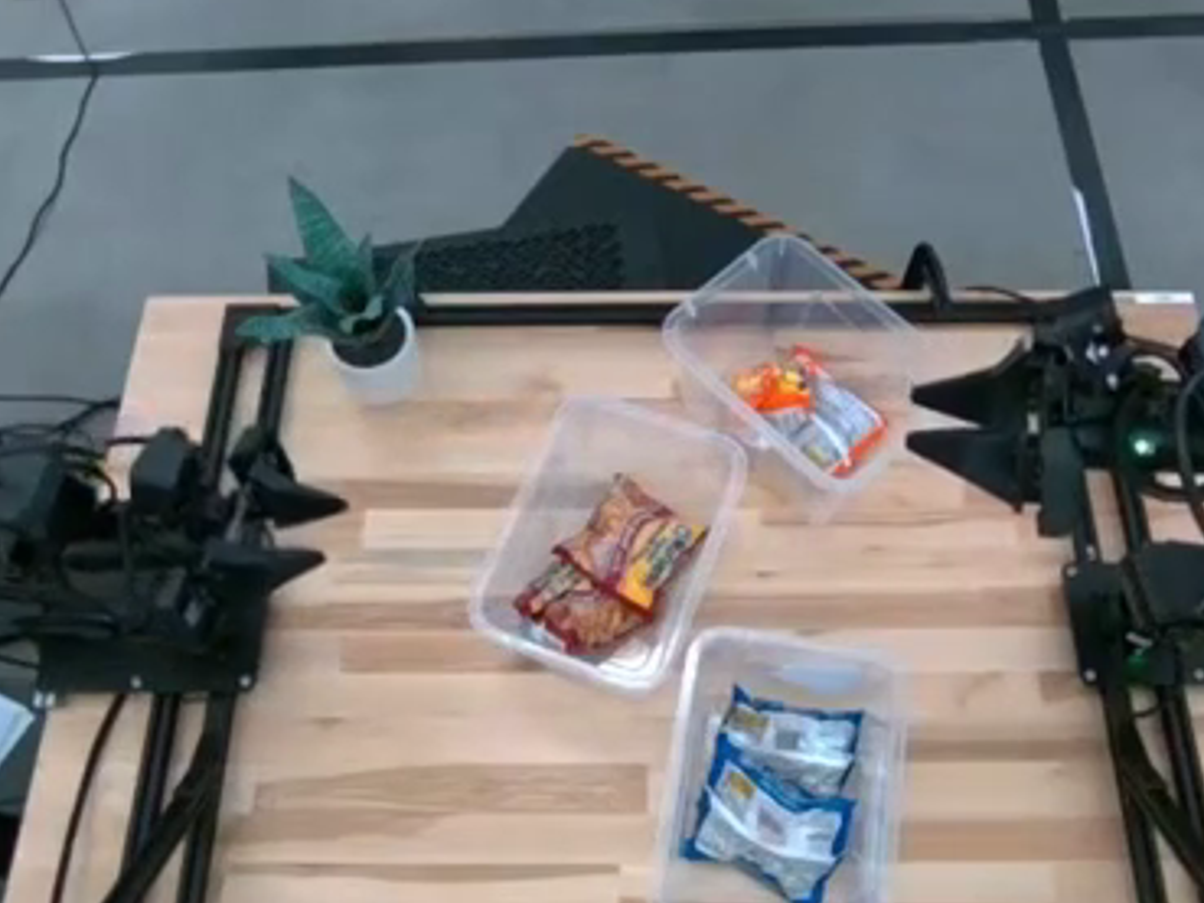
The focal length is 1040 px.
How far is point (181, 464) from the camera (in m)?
0.723
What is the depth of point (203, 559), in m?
0.711
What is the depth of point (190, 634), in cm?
70.5
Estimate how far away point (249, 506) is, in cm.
79.0
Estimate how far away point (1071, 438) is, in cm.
56.0
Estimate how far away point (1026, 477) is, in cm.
59.0
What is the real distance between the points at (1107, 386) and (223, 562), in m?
0.579
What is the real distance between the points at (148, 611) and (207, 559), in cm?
5.0
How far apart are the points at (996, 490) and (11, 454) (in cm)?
65.1
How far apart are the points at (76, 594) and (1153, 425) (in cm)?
86.8
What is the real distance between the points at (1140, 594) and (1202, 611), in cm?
5.1
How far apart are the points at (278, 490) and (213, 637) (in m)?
0.116
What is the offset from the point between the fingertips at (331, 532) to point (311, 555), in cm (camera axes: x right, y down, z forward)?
-0.7, 1.4, -2.3
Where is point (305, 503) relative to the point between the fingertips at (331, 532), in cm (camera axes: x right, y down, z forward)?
-2.6, -2.0, 2.0
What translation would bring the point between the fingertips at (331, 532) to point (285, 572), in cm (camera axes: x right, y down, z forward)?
-2.7, 2.6, -1.8
